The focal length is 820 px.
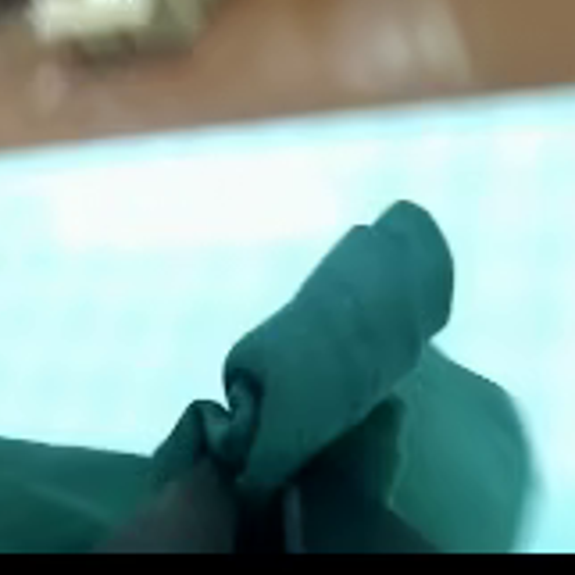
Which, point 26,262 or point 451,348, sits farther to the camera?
point 26,262

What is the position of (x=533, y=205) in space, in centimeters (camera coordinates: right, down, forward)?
(20.1, -6.7, 67.9)

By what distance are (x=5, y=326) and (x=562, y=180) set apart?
0.562 m

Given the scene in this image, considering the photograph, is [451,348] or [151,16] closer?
[451,348]

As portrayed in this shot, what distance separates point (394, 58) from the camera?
31.71 inches

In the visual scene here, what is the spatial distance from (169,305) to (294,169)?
0.179 meters

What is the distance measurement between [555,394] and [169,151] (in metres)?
0.481

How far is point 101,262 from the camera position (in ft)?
2.755

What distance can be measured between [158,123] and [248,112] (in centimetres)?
11.1

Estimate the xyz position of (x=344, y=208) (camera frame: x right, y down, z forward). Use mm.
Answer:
(52, -72, 749)

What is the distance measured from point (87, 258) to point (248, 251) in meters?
0.190

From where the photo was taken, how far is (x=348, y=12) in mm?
858

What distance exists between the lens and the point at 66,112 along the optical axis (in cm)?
96.9

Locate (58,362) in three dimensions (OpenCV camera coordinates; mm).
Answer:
(-225, 74, 796)

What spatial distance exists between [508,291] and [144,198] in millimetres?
400

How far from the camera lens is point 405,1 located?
83.3cm

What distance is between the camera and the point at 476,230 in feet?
2.259

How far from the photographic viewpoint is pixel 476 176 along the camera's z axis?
71.6 cm

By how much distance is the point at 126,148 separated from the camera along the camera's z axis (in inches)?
35.58

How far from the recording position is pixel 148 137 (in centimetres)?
89.7
